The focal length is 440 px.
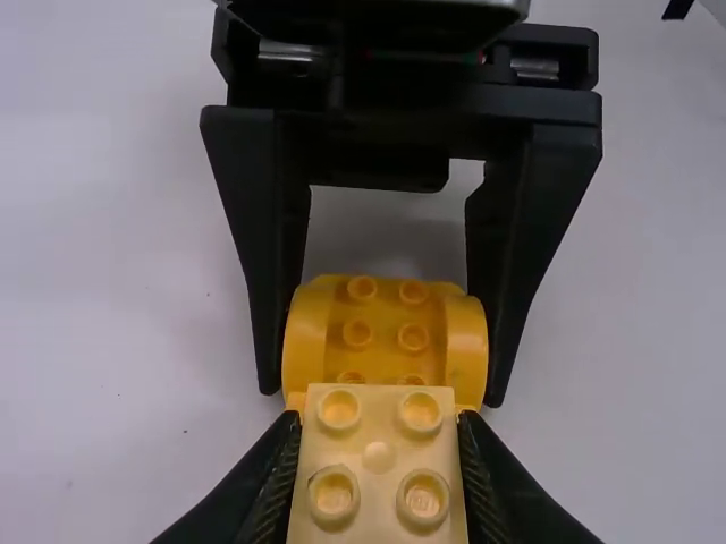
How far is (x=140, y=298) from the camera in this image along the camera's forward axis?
0.158 metres

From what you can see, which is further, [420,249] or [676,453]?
[420,249]

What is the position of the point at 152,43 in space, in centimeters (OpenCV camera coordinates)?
(-13.6, -14.4, 27.1)

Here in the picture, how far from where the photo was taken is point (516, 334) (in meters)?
0.126

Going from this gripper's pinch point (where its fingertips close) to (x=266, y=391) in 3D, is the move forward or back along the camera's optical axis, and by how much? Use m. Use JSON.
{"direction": "forward", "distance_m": 0.039}

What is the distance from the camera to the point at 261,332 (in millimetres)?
128

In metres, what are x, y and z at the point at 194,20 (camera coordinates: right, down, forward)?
(-0.119, -0.170, 0.292)

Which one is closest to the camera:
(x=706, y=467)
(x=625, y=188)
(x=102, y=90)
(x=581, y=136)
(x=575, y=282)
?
(x=581, y=136)

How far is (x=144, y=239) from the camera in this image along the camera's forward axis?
17.5 cm

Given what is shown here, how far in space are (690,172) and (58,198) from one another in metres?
0.296

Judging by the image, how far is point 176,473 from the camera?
0.405 feet

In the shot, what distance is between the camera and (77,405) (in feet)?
0.438

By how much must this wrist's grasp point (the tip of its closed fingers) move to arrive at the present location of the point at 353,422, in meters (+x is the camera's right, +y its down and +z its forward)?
(-0.005, -0.004, -0.001)

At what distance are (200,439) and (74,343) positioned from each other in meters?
0.057

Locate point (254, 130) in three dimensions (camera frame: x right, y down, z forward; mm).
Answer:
(-29, -36, 109)

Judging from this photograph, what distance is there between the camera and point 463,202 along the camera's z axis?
0.650ft

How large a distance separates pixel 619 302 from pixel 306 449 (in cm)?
13.5

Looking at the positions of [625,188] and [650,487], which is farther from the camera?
[625,188]

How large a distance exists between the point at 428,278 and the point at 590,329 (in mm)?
62

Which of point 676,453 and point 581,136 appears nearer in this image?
point 581,136

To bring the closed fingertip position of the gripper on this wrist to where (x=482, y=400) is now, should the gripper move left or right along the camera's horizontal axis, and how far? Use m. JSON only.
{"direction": "right", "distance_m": 0.031}

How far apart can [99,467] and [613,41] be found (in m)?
0.375

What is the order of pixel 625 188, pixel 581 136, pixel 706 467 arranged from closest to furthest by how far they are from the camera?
1. pixel 581 136
2. pixel 706 467
3. pixel 625 188

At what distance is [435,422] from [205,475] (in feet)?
0.233

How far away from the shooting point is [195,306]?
0.516ft

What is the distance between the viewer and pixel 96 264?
0.166m

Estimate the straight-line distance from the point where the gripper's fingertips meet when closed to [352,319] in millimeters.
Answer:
45
